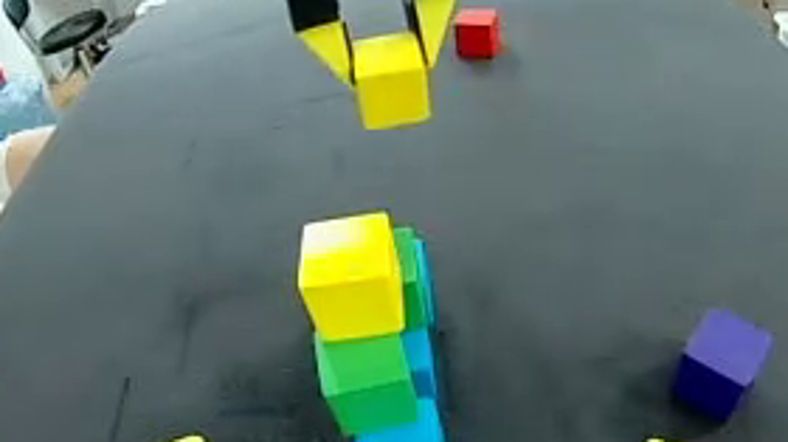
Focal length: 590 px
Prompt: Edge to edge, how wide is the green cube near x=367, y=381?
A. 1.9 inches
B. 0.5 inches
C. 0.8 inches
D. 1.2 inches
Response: D

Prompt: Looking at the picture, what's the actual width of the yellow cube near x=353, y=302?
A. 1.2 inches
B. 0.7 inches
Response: A

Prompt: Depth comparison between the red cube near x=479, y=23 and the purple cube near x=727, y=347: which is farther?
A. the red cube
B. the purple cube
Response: A

